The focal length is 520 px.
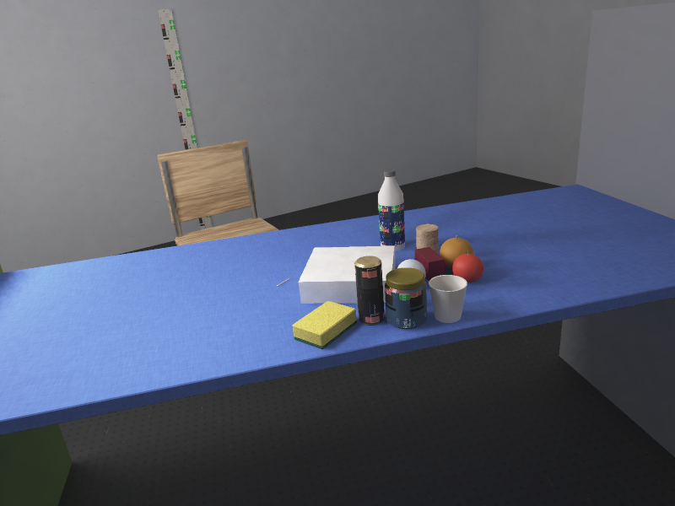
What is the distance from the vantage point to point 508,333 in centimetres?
227.8

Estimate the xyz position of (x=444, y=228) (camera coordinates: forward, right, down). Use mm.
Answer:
(1513, 313, -71)

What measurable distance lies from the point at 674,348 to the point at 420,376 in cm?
87.4

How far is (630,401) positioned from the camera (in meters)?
1.726

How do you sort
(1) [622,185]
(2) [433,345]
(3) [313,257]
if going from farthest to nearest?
1. (1) [622,185]
2. (3) [313,257]
3. (2) [433,345]

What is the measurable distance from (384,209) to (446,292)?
1.371 ft

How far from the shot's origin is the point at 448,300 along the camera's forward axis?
3.278 feet

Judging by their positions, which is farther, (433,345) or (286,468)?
(286,468)

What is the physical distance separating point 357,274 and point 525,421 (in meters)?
1.109

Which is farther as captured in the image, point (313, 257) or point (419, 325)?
point (313, 257)

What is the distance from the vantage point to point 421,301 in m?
0.999

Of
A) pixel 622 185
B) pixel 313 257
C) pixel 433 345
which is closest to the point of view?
pixel 433 345

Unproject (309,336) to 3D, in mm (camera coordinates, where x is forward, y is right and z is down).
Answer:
(985, -54, 160)

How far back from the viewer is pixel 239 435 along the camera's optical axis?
1820 mm

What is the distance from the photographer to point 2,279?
4.702 feet

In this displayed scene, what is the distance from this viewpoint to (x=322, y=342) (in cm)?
97.1

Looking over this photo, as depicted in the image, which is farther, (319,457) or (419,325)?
(319,457)

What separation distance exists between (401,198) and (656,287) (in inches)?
23.91

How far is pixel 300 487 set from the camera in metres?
1.584

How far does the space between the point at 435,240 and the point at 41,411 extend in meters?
0.922

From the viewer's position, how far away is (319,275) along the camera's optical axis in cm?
115.5

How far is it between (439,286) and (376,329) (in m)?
0.158

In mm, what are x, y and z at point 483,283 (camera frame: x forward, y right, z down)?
(1171, 332, 70)
